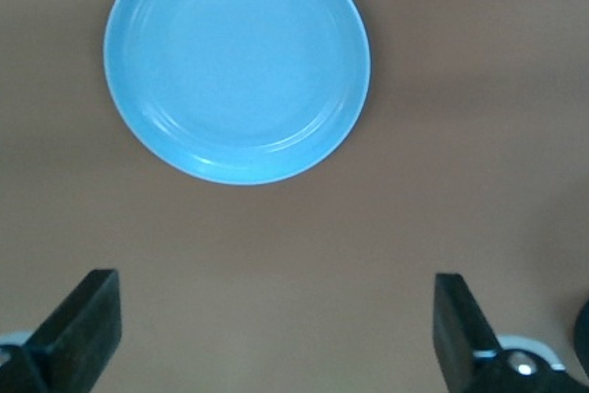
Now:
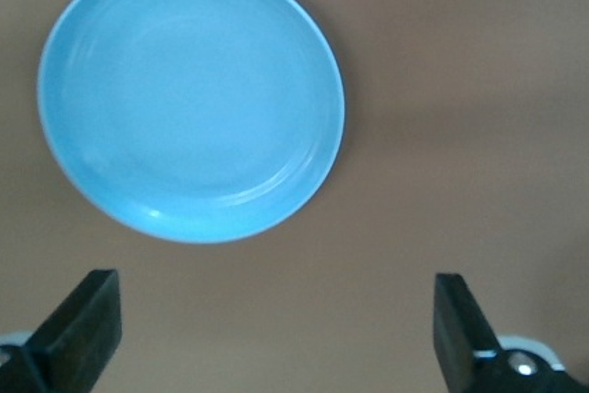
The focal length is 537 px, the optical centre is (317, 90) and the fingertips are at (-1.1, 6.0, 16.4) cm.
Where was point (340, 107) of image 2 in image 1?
[366, 66]
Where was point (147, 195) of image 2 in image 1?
[195, 145]
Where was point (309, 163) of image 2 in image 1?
[336, 117]
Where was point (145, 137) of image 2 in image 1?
[195, 93]
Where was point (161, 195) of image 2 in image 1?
[207, 145]
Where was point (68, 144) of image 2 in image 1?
[129, 100]
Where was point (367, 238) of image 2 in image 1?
[384, 184]
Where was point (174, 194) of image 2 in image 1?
[219, 143]
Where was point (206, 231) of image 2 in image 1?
[246, 175]
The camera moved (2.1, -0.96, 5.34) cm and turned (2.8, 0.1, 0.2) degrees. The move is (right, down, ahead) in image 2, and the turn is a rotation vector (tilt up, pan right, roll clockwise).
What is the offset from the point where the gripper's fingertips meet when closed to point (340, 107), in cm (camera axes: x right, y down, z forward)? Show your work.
Same point in image 1: (366, 66)
Lens distortion: small
Corrected for the turn = (366, 66) rotated by (-2.8, -0.1, -0.2) degrees = (365, 92)
Parallax in x = 365 - 340 = 25 px
Pixels from centre = 365 - 317 = 48 px
Depth = (focal length * move right - pixels from centre * move ahead) / parallax = (537 * 2.1 - 48 * 5.34) / 25 = (1127.7 - 256.32) / 25 = 871.38 / 25 = 34.9 cm
Right of the camera = (x - centre x) * depth / focal length = (340 - 317) * 34.9 / 537 = 1.5 cm
Down from the camera = (y - centre y) * depth / focal length = (107 - 90) * 34.9 / 537 = 1.1 cm
From the fingertips = (right, down, depth) - fingertips = (1.5, 1.1, 34.9) - (-1.1, 6.0, 16.4) = (2.6, -4.9, 18.5) cm
Would the fingertips close on that exact spot? no
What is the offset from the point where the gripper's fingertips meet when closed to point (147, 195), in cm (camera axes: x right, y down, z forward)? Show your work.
Same point in image 1: (195, 145)
Lens distortion: small
Corrected for the turn = (195, 145) rotated by (-2.8, -0.1, -0.2) degrees = (193, 172)
Parallax in x = 193 - 147 = 46 px
Pixels from centre = 193 - 317 = -124 px
Depth = (focal length * move right - pixels from centre * move ahead) / parallax = (537 * 2.1 - (-124) * 5.34) / 46 = (1127.7 - (-662.16)) / 46 = 1789.86 / 46 = 38.9 cm
Right of the camera = (x - centre x) * depth / focal length = (147 - 317) * 38.9 / 537 = -12.3 cm
Down from the camera = (y - centre y) * depth / focal length = (195 - 90) * 38.9 / 537 = 7.6 cm
From the fingertips = (right, down, depth) - fingertips = (-12.3, 7.6, 38.9) - (-1.1, 6.0, 16.4) = (-11.2, 1.6, 22.5) cm
Would the fingertips close on that exact spot? no
